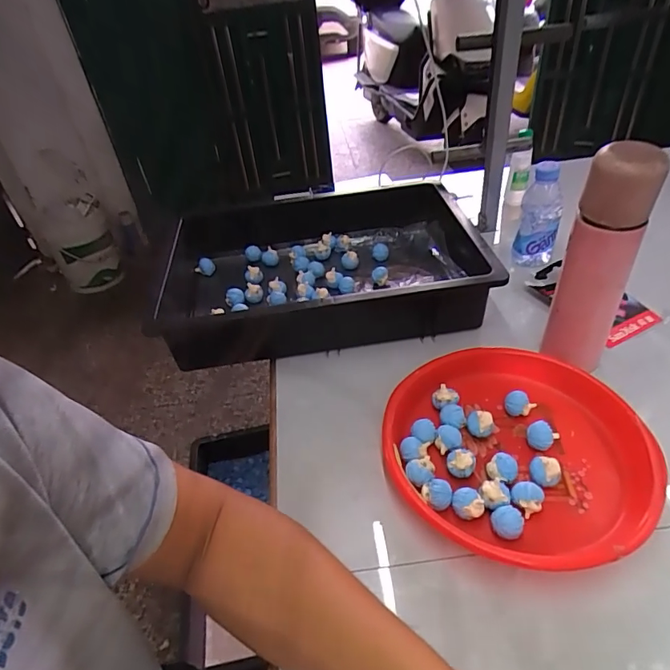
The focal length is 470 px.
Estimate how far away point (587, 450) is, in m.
0.461
